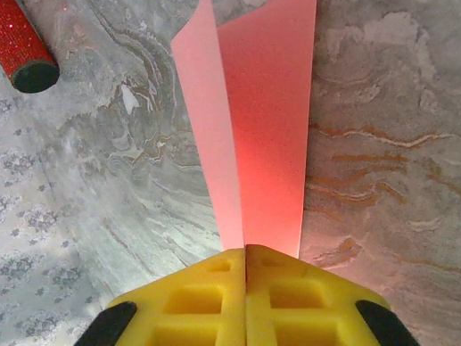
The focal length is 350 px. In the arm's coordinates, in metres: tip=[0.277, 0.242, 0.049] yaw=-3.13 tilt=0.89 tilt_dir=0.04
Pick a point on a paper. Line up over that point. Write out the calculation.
Paper: pixel (244, 69)
Going straight down, the gripper lands at: (327, 211)
Offset right in the image ≈ -0.036 m
Offset up in the image ≈ 0.040 m
Image right, in the arm's axes = (cos(yaw), sin(yaw)) = (cos(-3.13), sin(-3.13)) = (-1.000, -0.012)
Image up, in the arm's axes = (-sin(yaw), cos(yaw)) = (0.012, -1.000)
Move = offset right × image right + offset up × image up = -0.036 × (-1.000, -0.012) + 0.040 × (0.012, -1.000) = (0.036, -0.040) m
New position = tip + move = (0.277, 0.242) + (0.036, -0.040) = (0.313, 0.202) m
Distance to move = √(0.036² + (-0.040)²) = 0.054 m
Already lined up (within 0.02 m)? 0.054 ≥ 0.02, so no
